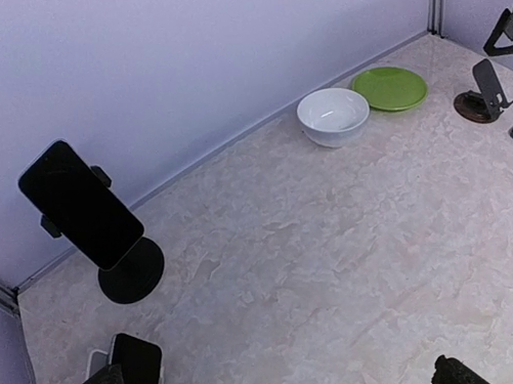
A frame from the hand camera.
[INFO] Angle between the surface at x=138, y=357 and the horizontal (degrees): 68 deg
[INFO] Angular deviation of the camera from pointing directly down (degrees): 43 deg
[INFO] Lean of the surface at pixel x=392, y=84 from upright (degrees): 85 deg
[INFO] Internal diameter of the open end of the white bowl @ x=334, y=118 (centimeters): 11.0 cm
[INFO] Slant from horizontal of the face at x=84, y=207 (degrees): 69 deg
